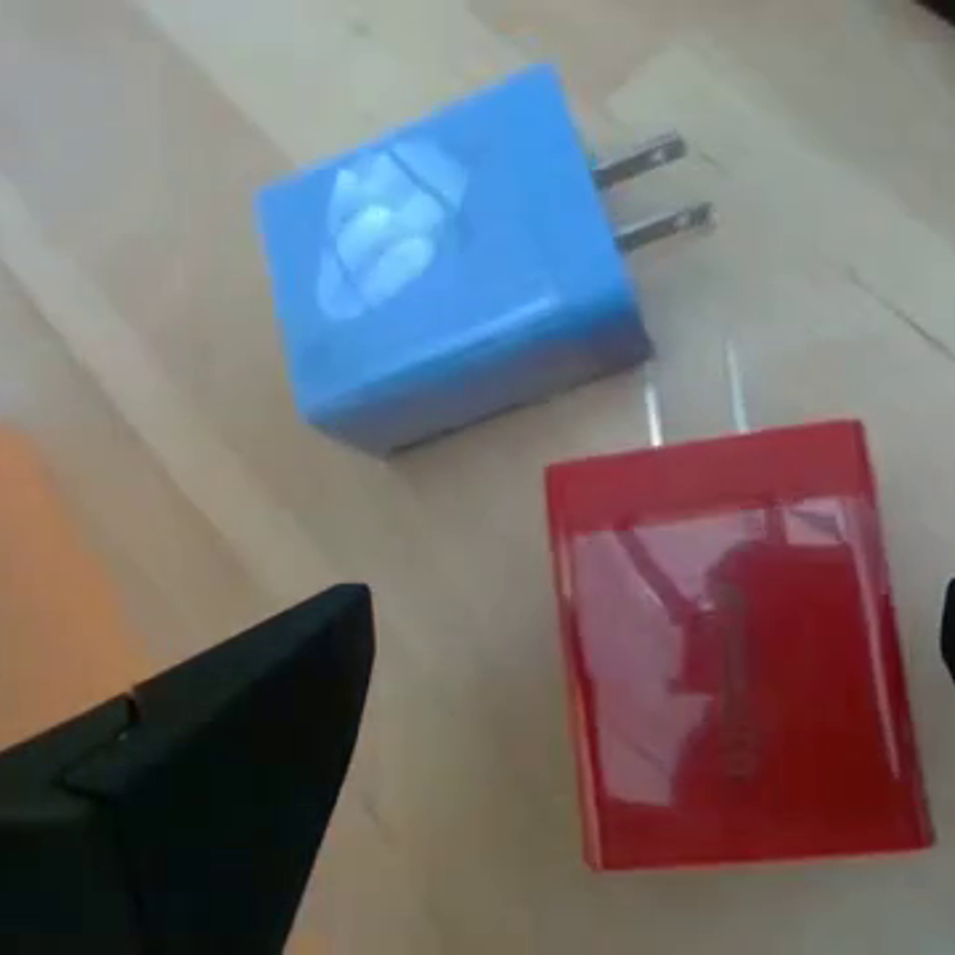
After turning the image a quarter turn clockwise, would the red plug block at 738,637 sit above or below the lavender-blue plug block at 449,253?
below
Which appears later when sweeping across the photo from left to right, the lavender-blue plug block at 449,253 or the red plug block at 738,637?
the red plug block
